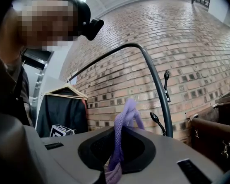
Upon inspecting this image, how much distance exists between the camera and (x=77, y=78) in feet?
3.137

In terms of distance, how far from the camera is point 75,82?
0.943m

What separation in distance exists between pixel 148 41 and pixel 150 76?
410mm

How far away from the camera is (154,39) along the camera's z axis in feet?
1.490

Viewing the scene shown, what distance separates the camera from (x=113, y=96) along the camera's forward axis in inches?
21.26

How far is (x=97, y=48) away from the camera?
2.874 feet

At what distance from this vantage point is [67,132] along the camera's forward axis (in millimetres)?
191

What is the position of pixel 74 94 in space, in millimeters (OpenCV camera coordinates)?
(-452, 23, 634)

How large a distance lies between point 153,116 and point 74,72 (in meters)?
1.362

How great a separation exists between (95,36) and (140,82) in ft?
4.872

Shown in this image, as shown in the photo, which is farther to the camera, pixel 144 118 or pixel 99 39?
pixel 99 39

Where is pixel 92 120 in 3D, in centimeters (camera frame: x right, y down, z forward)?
(-23.0, 29.3, 59.9)

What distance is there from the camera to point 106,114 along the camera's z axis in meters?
0.534

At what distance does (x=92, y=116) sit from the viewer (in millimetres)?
612

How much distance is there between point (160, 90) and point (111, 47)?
2.602 feet

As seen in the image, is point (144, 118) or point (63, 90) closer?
point (144, 118)

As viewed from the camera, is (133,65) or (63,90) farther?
(63,90)

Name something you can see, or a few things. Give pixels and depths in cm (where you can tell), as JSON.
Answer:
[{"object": "brown case", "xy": [212, 139]}, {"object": "dark garment", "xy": [62, 110], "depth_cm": 48.8}, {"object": "rack hook", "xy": [157, 119], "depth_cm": 17.2}]
